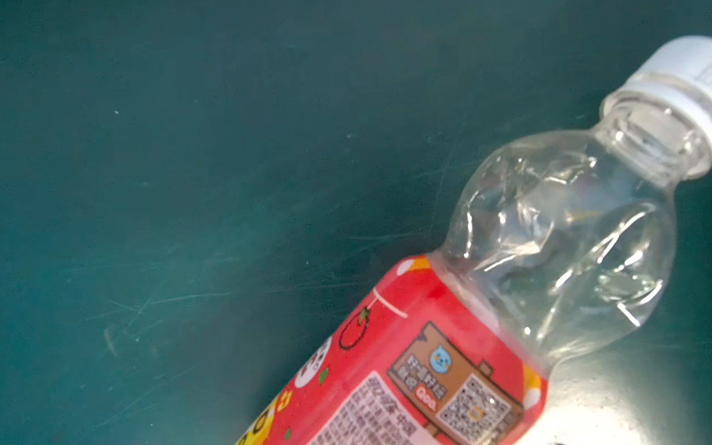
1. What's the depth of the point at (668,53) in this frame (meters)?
Close to 0.107 m.
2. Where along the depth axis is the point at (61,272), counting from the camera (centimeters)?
The camera is 17.1 cm from the point at (61,272).
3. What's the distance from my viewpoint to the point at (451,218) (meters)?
The depth is 0.144 m.
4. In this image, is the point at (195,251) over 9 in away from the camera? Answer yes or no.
No.
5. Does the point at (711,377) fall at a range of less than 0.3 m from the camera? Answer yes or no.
Yes.
